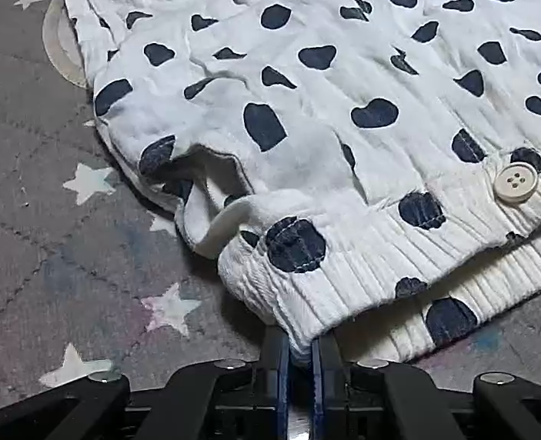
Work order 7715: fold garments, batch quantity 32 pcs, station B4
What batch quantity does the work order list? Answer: The work order lists a batch quantity of 32 pcs.
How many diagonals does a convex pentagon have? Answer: A convex pentagon has five diagonals.
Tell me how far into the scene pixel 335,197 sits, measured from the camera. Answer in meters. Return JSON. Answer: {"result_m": 0.200}
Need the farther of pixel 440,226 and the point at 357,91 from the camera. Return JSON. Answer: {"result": "point at 357,91"}
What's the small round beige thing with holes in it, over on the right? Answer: A button
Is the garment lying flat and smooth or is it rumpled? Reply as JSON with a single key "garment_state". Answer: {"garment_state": "rumpled"}
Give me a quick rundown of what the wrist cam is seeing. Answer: A piece of white clothing with dark spots is spread over a grey quilted surface printted with pale stars. The dark gripper at the bottom of the frame is right at the ribbed edge of the cloth.
